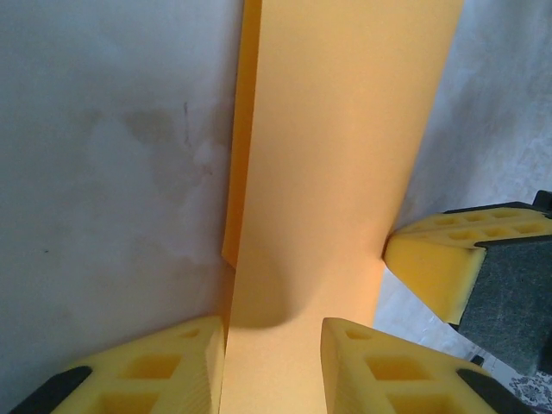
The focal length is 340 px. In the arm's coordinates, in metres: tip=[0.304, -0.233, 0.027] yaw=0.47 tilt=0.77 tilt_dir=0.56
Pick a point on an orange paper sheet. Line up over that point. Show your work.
Orange paper sheet: at (349, 69)
Going straight down, the gripper lands at: (244, 312)
Offset right in the picture ≈ 0.040 m
Offset up in the picture ≈ 0.068 m
Picture right, in the arm's axes = (cos(yaw), sin(yaw)) = (cos(0.47), sin(0.47)) = (0.892, 0.453)
Picture up, in the arm's axes = (-sin(yaw), cos(yaw)) = (-0.453, 0.892)
Move = offset right · picture right + offset up · picture up = 0.040 · (0.892, 0.453) + 0.068 · (-0.453, 0.892) = (0.005, 0.079) m
Target = tip + move = (0.304, -0.233) + (0.005, 0.079) = (0.309, -0.154) m
Length of the move = √(0.005² + 0.079²) = 0.079 m
Already lined up (within 0.02 m)? 0.079 ≥ 0.02, so no
